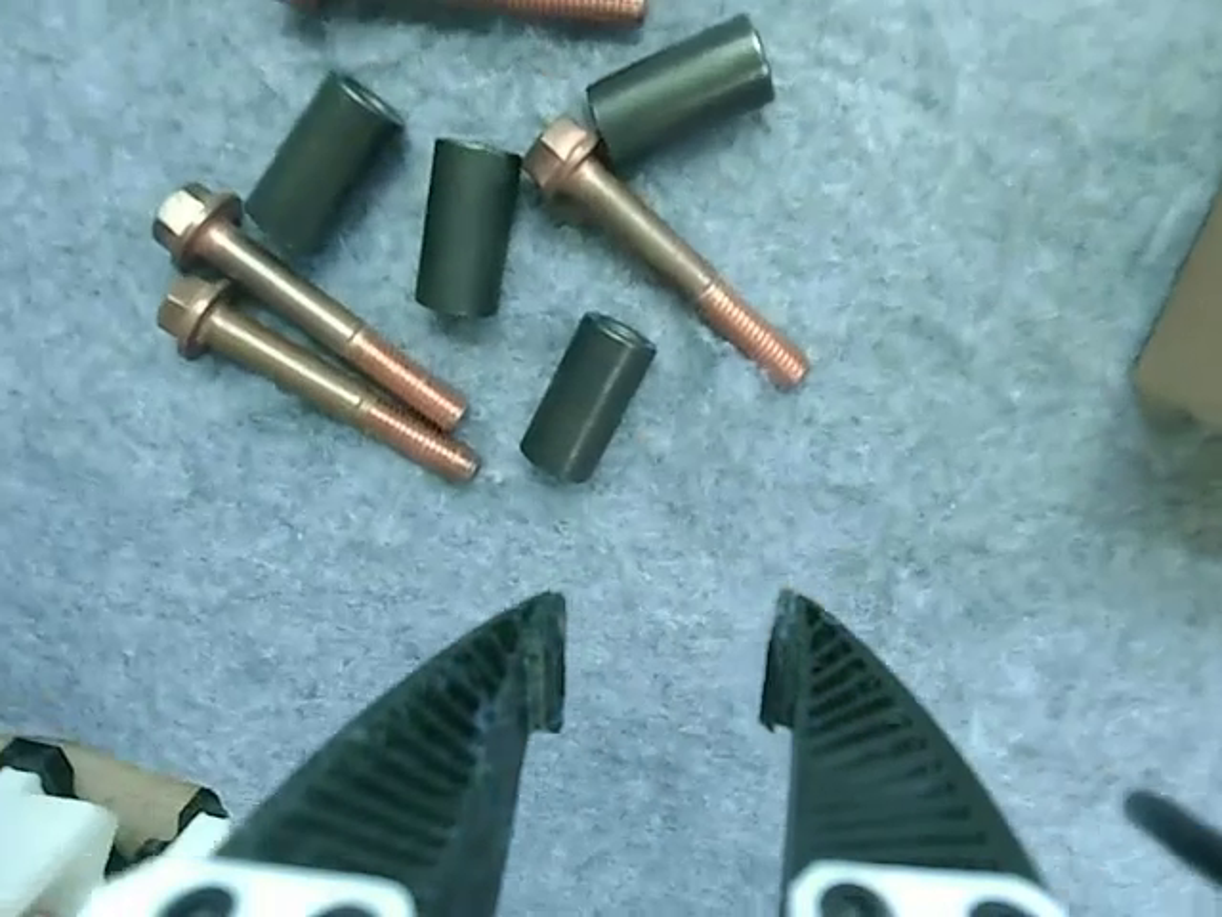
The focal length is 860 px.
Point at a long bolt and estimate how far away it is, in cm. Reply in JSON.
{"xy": [562, 163], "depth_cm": 16.9}
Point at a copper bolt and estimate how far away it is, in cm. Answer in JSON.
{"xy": [197, 314], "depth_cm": 18.3}
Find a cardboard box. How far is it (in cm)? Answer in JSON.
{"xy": [1180, 358], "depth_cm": 17.2}
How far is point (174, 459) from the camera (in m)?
0.21
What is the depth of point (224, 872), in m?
0.07
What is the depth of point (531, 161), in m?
0.17
